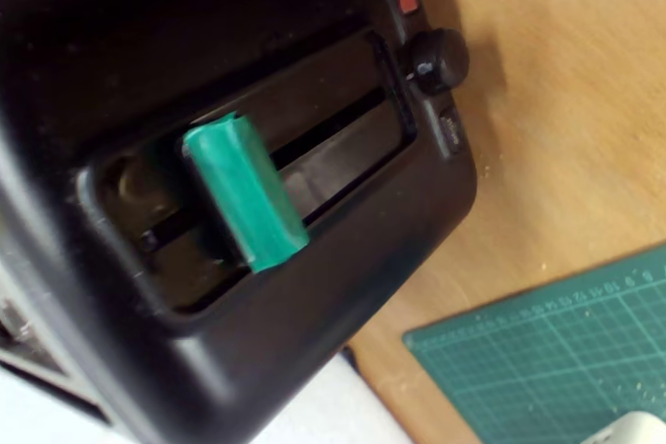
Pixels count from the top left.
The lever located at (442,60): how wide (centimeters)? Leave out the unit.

3.5

